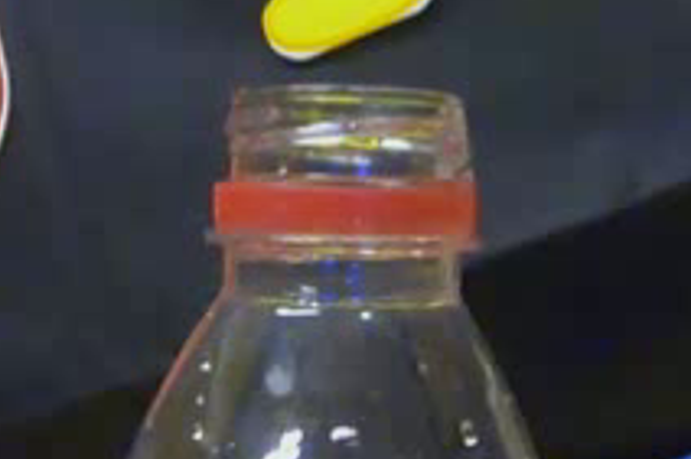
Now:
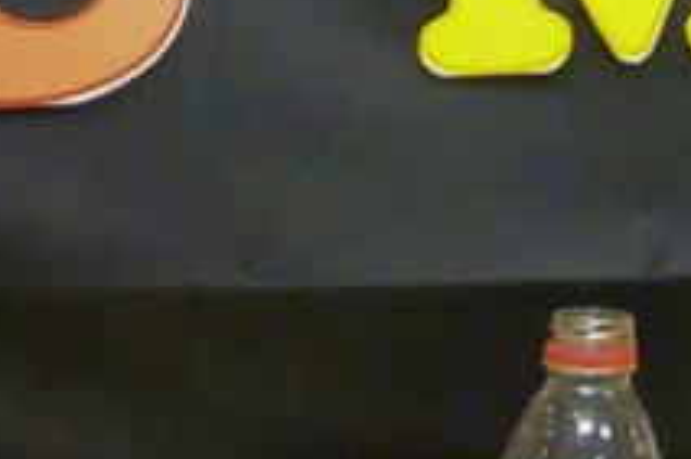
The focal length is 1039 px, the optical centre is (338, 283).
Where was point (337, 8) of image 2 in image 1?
[165, 26]
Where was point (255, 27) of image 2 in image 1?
[88, 78]
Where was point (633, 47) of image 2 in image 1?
out of view
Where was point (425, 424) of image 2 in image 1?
out of view
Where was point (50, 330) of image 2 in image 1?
out of view
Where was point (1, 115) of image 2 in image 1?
out of view
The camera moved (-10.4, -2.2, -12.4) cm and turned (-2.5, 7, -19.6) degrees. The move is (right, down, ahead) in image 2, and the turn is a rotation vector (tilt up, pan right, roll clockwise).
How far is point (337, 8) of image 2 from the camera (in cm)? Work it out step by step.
In image 1: (165, 26)
Lens distortion: too large to triangulate
Depth by eye ≈ 69.4 cm
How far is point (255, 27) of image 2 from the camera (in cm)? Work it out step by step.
In image 1: (88, 78)
Lens distortion: too large to triangulate
Depth by eye ≈ 69.9 cm
